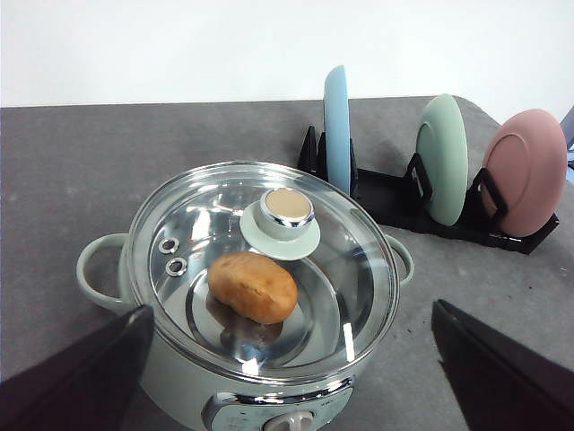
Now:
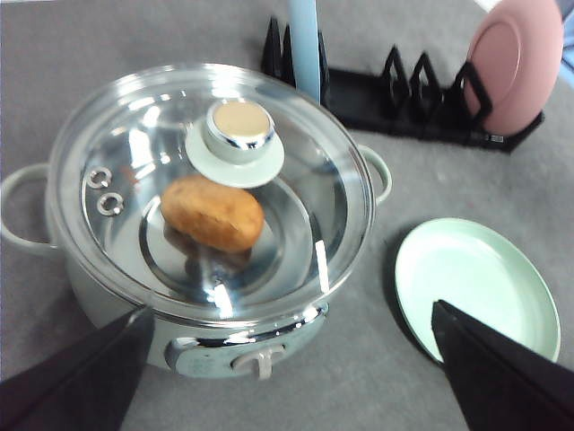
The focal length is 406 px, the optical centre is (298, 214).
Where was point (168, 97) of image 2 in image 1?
[227, 185]
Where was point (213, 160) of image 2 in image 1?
[261, 235]
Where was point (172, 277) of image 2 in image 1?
[210, 343]
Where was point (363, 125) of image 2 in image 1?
[387, 220]
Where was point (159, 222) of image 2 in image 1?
[203, 293]
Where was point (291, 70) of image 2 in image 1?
[325, 170]
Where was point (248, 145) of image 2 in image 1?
[292, 224]
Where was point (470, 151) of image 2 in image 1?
[490, 250]
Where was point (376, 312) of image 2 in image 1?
[399, 399]
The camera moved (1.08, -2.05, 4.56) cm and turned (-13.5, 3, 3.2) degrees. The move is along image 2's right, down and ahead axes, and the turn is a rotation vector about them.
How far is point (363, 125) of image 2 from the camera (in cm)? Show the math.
Same point in image 1: (387, 220)
Lens distortion: small
Without the rotation = (387, 220) rotated by (13.5, -3, -3.2) degrees = (364, 119)
Parallax in y = 119 - 125 = -6 px, too small to triangulate
Depth by eye ~ 58.9 cm
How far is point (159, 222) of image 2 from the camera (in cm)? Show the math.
Same point in image 1: (203, 293)
Lens distortion: small
Without the rotation = (203, 293) rotated by (13.5, -3, -3.2) degrees = (184, 203)
Parallax in x = 184 - 159 = 25 px
Pixels from centre = 184 - 298 = -114 px
Depth = (focal length * move right - pixels from centre * move ahead) / parallax = (406 * 1.08 - (-114) * 4.56) / 25 = (438.48 - (-519.84)) / 25 = 958.32 / 25 = 38.3 cm
